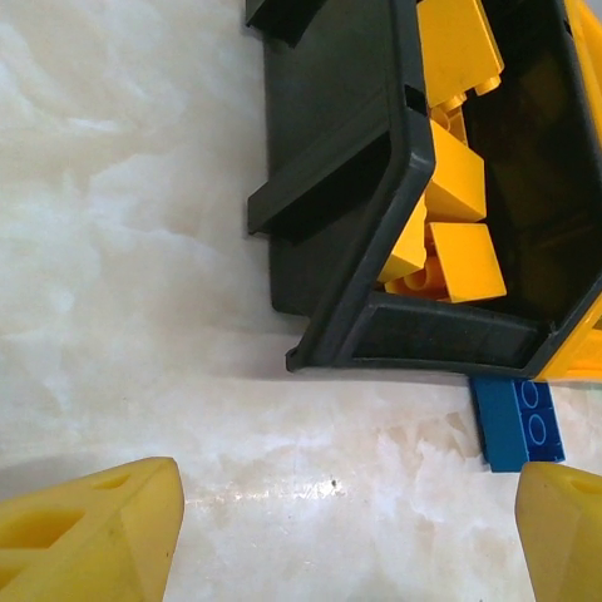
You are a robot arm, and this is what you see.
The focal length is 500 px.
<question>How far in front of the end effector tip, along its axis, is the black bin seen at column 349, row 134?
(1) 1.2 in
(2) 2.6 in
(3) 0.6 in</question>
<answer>(2) 2.6 in</answer>
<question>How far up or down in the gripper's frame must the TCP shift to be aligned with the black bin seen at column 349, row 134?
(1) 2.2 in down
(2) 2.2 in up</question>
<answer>(2) 2.2 in up</answer>
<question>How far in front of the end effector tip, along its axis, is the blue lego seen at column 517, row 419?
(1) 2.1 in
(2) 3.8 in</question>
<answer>(2) 3.8 in</answer>
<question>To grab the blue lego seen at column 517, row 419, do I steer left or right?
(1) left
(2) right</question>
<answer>(2) right</answer>
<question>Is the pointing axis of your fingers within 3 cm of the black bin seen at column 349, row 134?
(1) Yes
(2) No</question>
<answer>(2) No</answer>
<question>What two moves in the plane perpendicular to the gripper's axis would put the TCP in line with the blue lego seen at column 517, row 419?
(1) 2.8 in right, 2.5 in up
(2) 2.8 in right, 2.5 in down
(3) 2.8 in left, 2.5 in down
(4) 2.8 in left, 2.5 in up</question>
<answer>(2) 2.8 in right, 2.5 in down</answer>
